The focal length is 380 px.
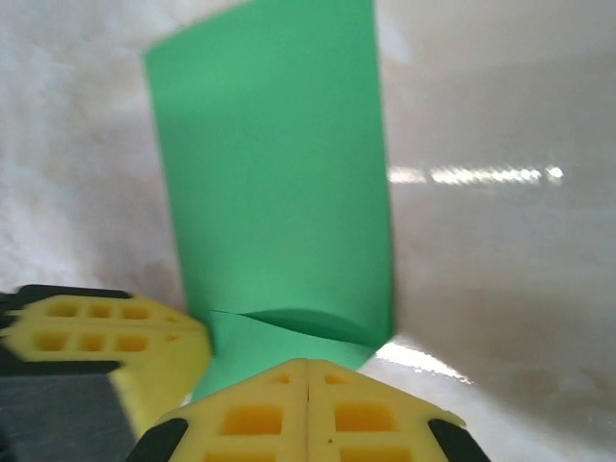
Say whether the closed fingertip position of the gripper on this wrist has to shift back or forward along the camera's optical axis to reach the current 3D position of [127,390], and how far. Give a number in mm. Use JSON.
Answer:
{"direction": "forward", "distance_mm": 19}

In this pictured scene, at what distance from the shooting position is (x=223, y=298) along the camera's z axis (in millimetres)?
145

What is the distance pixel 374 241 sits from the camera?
0.102 m

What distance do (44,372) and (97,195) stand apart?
108mm

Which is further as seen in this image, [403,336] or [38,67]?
[38,67]

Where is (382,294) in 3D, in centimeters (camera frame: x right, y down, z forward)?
(2.0, 1.6, 10.4)

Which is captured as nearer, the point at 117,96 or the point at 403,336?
the point at 403,336

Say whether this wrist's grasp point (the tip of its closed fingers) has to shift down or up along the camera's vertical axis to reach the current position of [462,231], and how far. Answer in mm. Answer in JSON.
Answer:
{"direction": "up", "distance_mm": 36}

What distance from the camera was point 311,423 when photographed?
0.205ft

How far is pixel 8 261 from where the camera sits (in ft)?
0.992

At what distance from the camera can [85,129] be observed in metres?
0.184

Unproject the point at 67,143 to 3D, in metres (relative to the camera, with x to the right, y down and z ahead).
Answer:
(-0.127, -0.048, 0.198)

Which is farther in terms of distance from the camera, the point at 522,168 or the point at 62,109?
the point at 62,109

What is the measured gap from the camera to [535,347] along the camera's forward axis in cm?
8.4

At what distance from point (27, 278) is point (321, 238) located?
0.275 m

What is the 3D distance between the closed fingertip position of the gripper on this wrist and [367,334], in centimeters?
2.4

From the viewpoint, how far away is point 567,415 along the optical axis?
0.270 feet

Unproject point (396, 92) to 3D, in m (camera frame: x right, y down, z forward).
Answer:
(0.021, -0.034, 0.091)

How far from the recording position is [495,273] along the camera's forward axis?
8.6cm

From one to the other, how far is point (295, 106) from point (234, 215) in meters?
0.044

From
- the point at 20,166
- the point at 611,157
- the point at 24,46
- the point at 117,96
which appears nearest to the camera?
the point at 611,157

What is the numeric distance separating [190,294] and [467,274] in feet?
0.367

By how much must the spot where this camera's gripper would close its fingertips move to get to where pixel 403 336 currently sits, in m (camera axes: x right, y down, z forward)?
(0.025, -0.008, 0.009)

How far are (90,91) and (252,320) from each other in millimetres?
131

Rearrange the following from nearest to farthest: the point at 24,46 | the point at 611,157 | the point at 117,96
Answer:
the point at 611,157, the point at 117,96, the point at 24,46

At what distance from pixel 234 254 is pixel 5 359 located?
2.85 inches

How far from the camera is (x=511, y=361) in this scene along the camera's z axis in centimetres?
8.7
